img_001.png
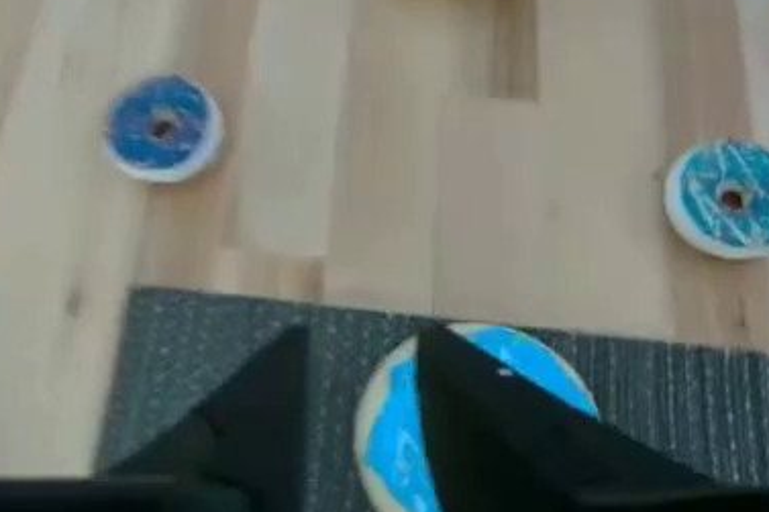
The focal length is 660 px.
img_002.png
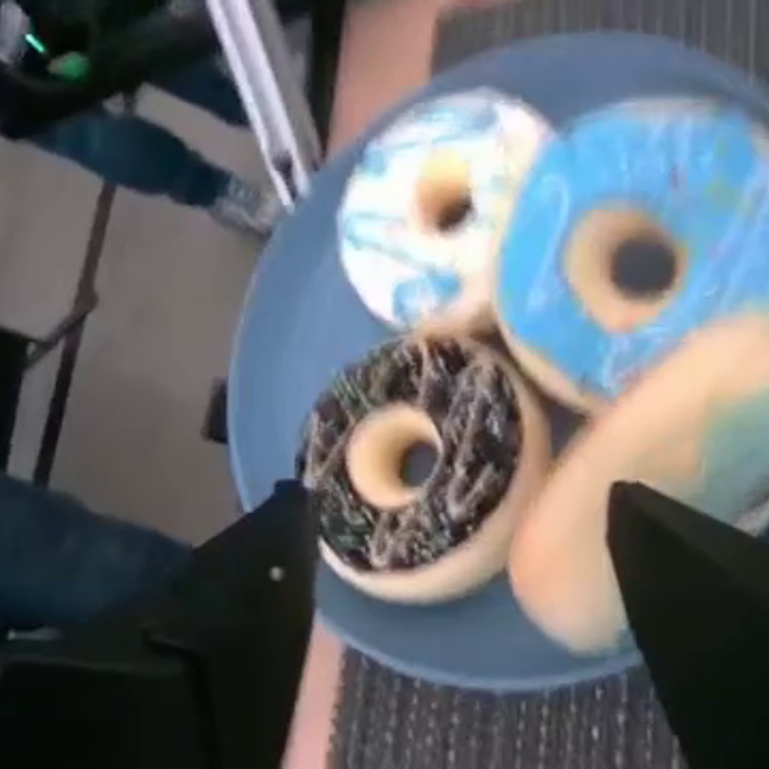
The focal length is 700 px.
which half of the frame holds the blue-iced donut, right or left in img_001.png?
right
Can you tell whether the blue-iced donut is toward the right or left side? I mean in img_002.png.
right
